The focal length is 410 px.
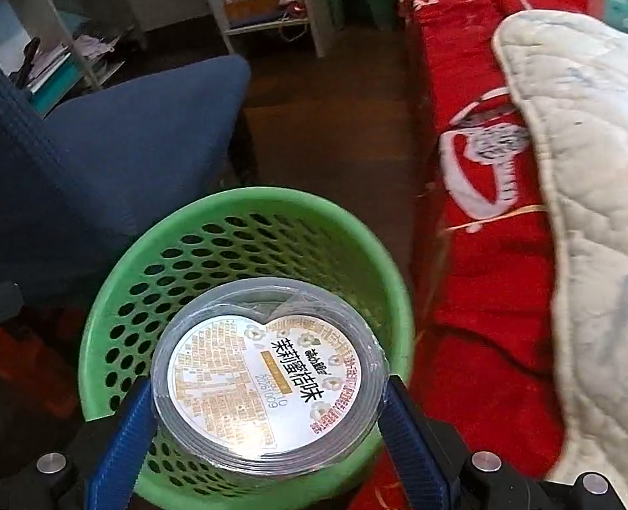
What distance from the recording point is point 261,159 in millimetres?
1137

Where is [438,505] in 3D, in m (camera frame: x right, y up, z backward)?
(0.027, -0.050, -0.069)

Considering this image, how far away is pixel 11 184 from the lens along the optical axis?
253 millimetres

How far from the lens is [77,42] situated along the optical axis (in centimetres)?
157.2

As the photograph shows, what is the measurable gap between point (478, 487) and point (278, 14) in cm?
158.9

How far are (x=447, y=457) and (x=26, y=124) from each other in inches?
11.96

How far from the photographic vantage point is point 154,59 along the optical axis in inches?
70.73

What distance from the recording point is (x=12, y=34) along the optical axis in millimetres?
1270

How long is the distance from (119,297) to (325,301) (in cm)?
27.3

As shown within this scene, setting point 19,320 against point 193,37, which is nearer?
point 19,320

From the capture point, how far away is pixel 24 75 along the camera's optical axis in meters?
1.264

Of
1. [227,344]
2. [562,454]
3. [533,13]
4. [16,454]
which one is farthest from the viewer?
[16,454]

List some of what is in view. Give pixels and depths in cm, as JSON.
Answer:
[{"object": "round plastic container", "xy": [266, 382], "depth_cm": 11.6}, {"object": "green basket", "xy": [107, 359], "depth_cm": 32.5}, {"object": "bed", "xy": [531, 173], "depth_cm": 29.0}]

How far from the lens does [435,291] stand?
323mm

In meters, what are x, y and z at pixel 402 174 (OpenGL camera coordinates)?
(0.222, 0.202, -0.994)

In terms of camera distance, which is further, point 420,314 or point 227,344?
point 420,314

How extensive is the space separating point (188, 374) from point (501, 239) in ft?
0.802

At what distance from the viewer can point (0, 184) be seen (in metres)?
0.250
